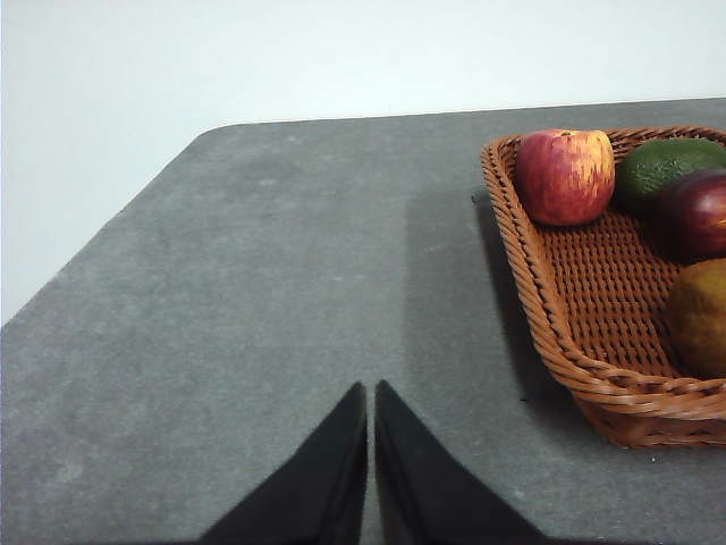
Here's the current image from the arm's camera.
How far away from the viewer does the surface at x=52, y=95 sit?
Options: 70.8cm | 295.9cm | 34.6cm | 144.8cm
70.8cm
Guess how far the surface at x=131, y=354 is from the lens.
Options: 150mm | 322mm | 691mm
322mm
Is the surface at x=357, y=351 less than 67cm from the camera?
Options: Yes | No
Yes
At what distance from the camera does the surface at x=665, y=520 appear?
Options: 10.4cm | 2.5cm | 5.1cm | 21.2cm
21.2cm
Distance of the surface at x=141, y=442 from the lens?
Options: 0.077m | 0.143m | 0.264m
0.264m
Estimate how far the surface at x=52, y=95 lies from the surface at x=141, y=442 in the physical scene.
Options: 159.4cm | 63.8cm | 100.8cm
63.8cm
